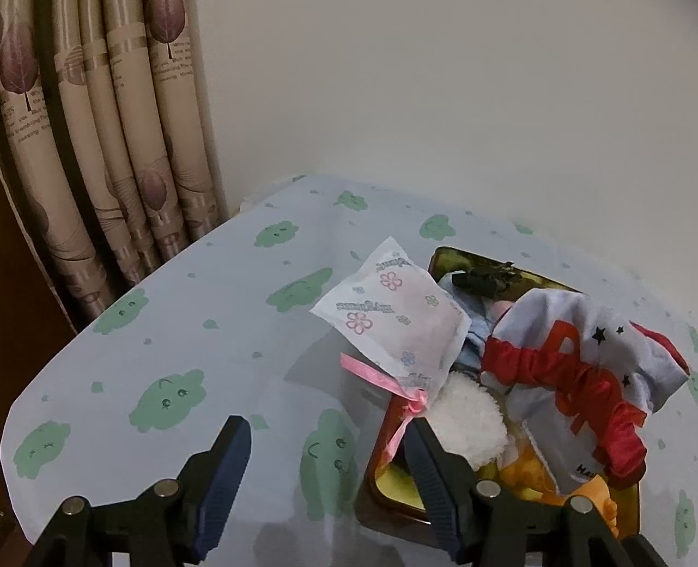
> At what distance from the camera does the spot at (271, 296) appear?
30.7 centimeters
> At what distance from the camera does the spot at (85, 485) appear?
13.9 centimeters
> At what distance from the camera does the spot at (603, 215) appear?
38.6 centimeters
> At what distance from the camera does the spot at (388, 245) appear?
23.8 centimeters
